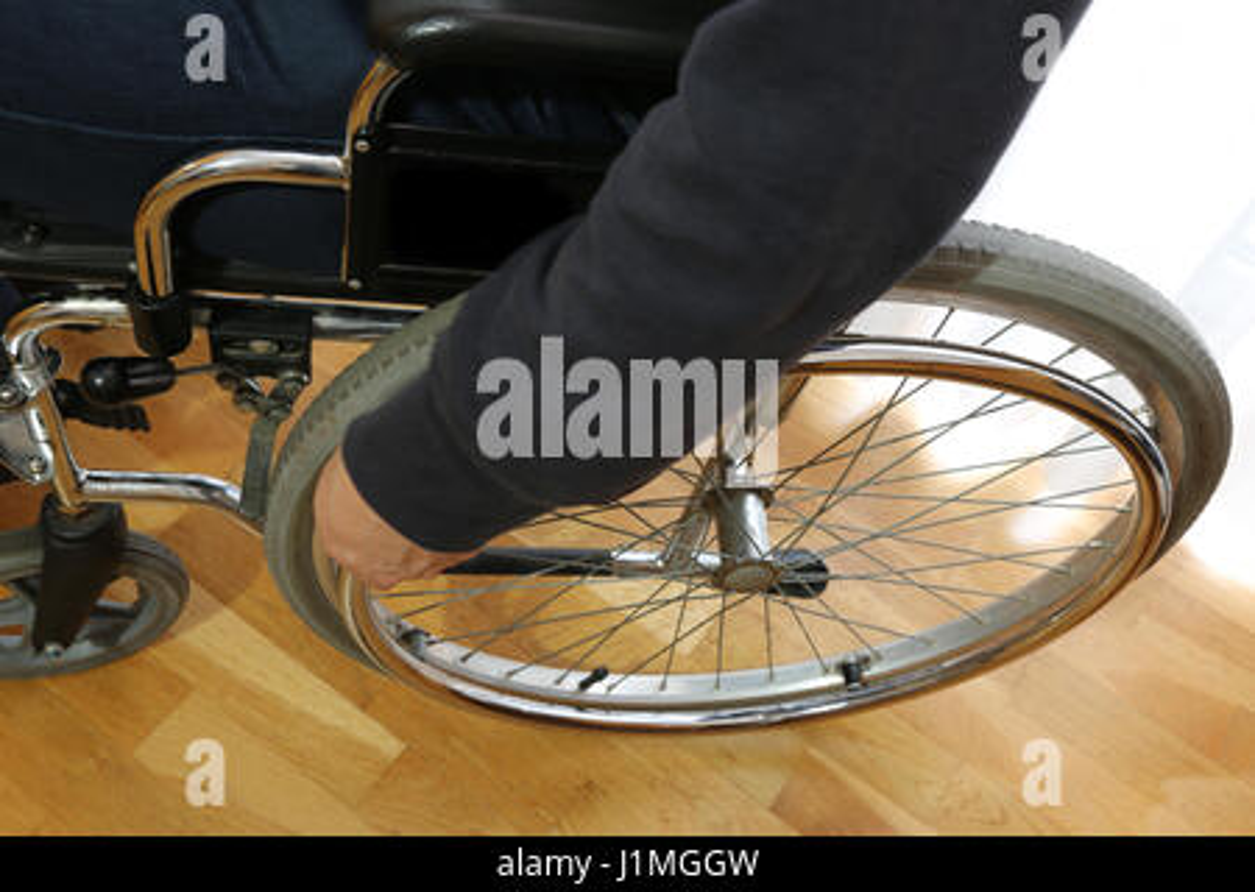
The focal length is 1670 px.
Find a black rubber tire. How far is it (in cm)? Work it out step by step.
Position in the image: (952, 266)
Edge pixels: (274, 475), (1186, 324)
Span in pixels = sqrt((1186 - 274)^2 + (475 - 324)^2) = 924 px
Real span ≈ 49.5 cm
Depth = focal length * real span / span in pixels = 1670 * 49.5 / 924 = 89.5 cm
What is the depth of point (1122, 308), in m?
0.897
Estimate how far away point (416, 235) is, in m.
0.865
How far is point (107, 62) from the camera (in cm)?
80.8
